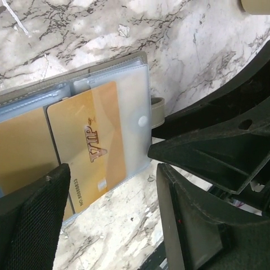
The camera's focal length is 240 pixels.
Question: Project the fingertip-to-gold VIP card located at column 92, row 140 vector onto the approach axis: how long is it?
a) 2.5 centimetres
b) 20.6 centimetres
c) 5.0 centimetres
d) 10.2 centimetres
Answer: a

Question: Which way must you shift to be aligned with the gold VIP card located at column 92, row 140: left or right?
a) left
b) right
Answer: a

